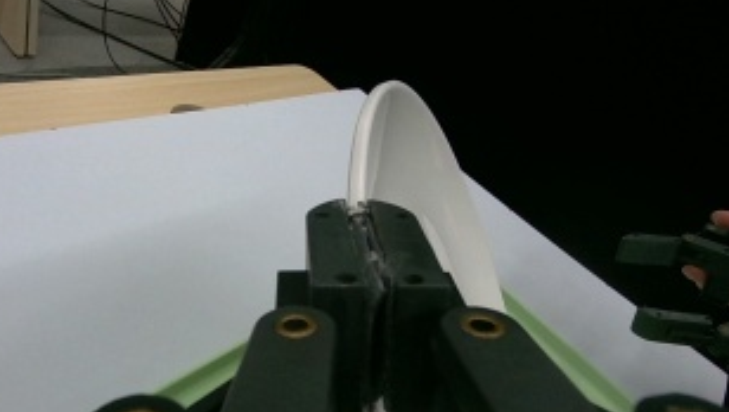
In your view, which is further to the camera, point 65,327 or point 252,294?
point 252,294

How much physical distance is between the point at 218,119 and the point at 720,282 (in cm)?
43.1

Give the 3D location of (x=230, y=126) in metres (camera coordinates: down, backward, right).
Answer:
(-0.077, -0.487, -0.130)

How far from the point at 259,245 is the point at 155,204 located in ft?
0.270

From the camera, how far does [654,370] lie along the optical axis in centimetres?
47.5

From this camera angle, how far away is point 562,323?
0.473m

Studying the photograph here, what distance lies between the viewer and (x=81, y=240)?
31.3 cm

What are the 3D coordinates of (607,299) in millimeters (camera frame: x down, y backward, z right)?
(94, -537, 241)

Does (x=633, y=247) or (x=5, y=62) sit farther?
(x=5, y=62)

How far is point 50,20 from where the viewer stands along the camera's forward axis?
6.105 feet

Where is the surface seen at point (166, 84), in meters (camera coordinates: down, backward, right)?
(-0.134, -0.547, -0.218)

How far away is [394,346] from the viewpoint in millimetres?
82

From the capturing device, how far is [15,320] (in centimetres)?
25.7

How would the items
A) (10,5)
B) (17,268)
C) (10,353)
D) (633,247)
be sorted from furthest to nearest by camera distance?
(10,5) > (633,247) > (17,268) > (10,353)

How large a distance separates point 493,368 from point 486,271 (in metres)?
0.180

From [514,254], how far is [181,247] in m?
0.331

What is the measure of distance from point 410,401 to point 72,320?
10.06 inches

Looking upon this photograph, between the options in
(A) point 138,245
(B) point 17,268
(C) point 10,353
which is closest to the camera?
(C) point 10,353

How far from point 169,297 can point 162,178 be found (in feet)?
0.383

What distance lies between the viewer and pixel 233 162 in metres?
0.445

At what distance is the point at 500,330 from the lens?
7.2 cm

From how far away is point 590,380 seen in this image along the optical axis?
41.8 cm

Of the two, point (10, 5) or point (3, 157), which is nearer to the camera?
point (3, 157)
